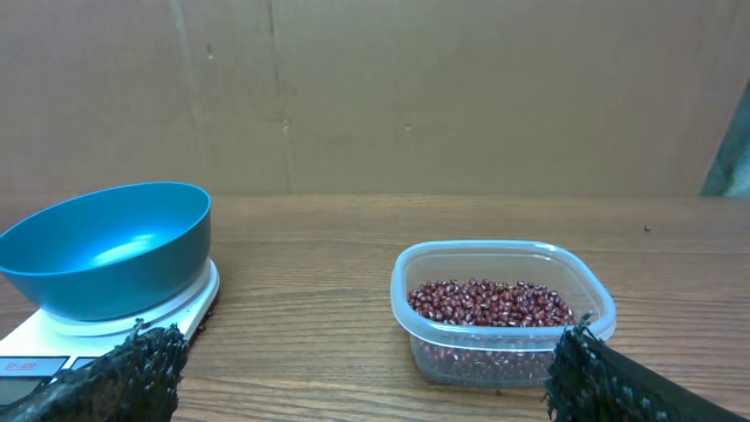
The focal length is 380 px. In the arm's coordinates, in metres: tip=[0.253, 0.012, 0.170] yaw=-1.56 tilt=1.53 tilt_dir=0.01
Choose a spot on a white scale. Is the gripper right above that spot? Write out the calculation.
White scale: at (176, 312)
Spot straight below the gripper: below the picture
Gap right in the picture ≈ -0.181 m
Gap up in the picture ≈ 0.192 m
Picture right, in the arm's axes = (cos(yaw), sin(yaw)) = (cos(-1.56), sin(-1.56)) = (0.011, -1.000)
Picture up, in the arm's axes = (-sin(yaw), cos(yaw)) = (1.000, 0.011)
Move = gap right · picture right + gap up · picture up = -0.181 · (0.011, -1.000) + 0.192 · (1.000, 0.011) = (0.190, 0.183) m
Target = tip + move = (0.253, 0.012) + (0.190, 0.183) = (0.443, 0.195) m
Distance to move = √(0.190² + 0.183²) = 0.264 m
Lined up (within 0.02 m)? 0.264 ≥ 0.02, so no
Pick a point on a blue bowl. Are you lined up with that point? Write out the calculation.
Blue bowl: at (111, 246)
Spot straight below the gripper: below the picture
Gap right in the picture ≈ -0.280 m
Gap up in the picture ≈ 0.267 m
Picture right, in the arm's axes = (cos(yaw), sin(yaw)) = (cos(-1.56), sin(-1.56)) = (0.011, -1.000)
Picture up, in the arm's axes = (-sin(yaw), cos(yaw)) = (1.000, 0.011)
Move = gap right · picture right + gap up · picture up = -0.280 · (0.011, -1.000) + 0.267 · (1.000, 0.011) = (0.264, 0.283) m
Target = tip + move = (0.253, 0.012) + (0.264, 0.283) = (0.517, 0.295) m
Distance to move = √(0.264² + 0.283²) = 0.387 m
Lined up (within 0.02 m)? 0.387 ≥ 0.02, so no
